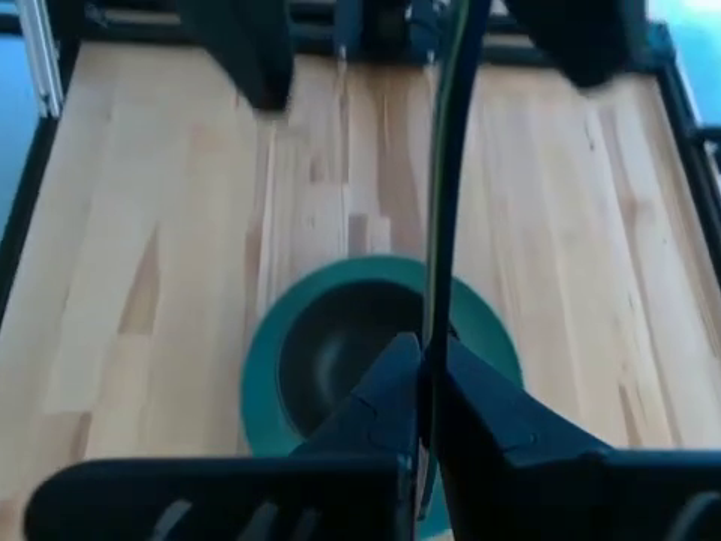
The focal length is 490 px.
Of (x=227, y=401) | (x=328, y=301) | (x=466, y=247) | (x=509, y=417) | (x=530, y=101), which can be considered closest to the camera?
(x=509, y=417)

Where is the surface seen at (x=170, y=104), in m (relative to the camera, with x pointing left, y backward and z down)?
(0.217, -0.567, -0.190)

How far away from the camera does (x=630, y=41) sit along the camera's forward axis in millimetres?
79

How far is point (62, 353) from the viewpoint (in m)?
0.453

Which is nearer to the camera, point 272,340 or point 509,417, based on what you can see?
point 509,417

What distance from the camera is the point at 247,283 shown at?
19.31 inches

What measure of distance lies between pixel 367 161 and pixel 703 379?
42.1 cm

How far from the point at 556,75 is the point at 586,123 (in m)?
0.080

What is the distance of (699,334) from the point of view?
1.636 ft

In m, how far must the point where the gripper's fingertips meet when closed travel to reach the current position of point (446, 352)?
0.017

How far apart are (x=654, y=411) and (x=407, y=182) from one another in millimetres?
344

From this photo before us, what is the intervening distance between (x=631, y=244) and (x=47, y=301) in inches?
23.92

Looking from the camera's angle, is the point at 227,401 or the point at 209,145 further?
the point at 209,145

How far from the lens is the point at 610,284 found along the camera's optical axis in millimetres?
514

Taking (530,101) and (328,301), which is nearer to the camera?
(328,301)

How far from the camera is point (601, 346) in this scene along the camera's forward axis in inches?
19.21

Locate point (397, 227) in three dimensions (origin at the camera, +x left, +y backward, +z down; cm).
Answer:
(-4.0, -52.5, -4.6)

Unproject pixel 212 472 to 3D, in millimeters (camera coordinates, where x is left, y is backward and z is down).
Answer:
(11, -36, 15)

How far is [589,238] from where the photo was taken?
1.754 feet

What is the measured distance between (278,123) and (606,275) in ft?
1.323

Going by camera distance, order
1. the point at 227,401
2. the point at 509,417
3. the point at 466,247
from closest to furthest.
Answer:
1. the point at 509,417
2. the point at 227,401
3. the point at 466,247

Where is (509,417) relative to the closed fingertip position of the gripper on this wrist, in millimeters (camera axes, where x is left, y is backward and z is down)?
(-5, 42, 2)

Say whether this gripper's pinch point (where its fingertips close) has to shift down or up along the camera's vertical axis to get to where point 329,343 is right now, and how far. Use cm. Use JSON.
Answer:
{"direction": "down", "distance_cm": 4.5}

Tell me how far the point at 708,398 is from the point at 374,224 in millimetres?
382

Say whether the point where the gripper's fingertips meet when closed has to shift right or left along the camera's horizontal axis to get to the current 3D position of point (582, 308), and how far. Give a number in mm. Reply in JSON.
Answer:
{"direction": "right", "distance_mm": 218}

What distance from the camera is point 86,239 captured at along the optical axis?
0.497m

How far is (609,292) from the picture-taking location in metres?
0.511
